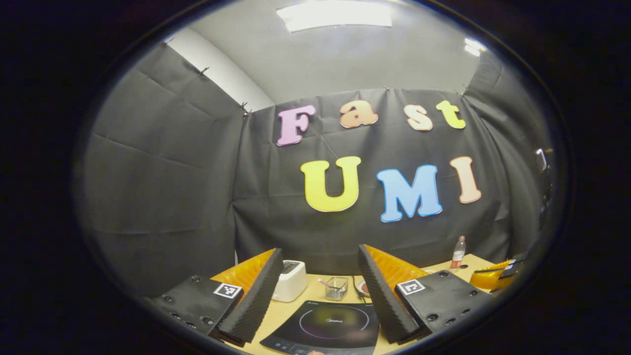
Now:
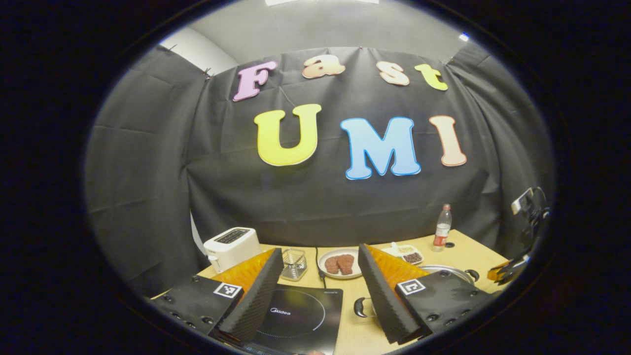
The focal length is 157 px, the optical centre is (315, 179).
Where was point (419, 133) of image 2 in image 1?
[441, 177]
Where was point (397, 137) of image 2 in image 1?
[423, 184]
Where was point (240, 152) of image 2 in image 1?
[289, 195]
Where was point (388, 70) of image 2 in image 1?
[414, 115]
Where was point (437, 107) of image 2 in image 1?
[456, 147]
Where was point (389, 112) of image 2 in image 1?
[416, 160]
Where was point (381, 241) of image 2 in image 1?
hidden
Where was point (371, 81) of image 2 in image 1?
[401, 129]
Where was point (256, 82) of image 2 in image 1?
[298, 127]
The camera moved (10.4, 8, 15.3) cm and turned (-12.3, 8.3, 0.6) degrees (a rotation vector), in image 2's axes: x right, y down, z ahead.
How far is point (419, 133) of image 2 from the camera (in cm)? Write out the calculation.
Match in image 1: (441, 177)
Lens distortion: too large to triangulate
Estimated depth ≈ 64.7 cm
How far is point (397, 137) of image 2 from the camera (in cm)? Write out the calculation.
Match in image 1: (423, 184)
Lens distortion: too large to triangulate
Estimated depth ≈ 67.1 cm
